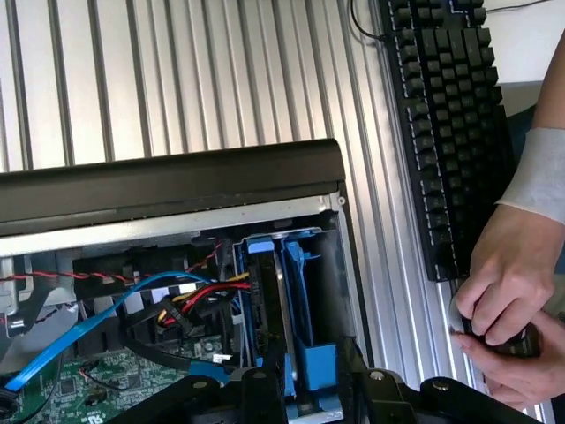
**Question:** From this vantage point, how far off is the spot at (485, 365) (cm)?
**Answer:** roughly 36.9 cm

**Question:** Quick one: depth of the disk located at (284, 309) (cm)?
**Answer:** roughly 22.3 cm

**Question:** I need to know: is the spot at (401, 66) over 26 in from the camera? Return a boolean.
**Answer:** false

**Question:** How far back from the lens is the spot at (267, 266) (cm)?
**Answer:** roughly 22.2 cm

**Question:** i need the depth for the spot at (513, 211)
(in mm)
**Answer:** roughly 326 mm

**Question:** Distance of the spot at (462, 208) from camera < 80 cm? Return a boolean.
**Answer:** true

